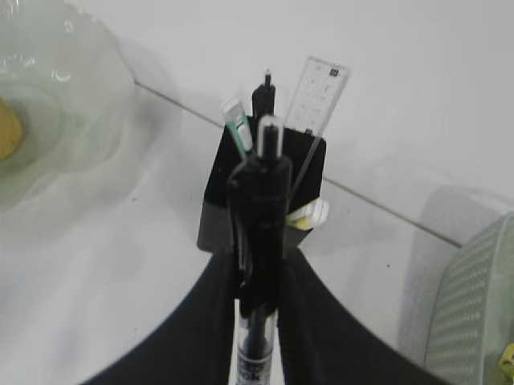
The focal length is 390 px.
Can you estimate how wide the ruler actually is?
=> 0.029 m
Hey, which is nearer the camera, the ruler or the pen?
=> the pen
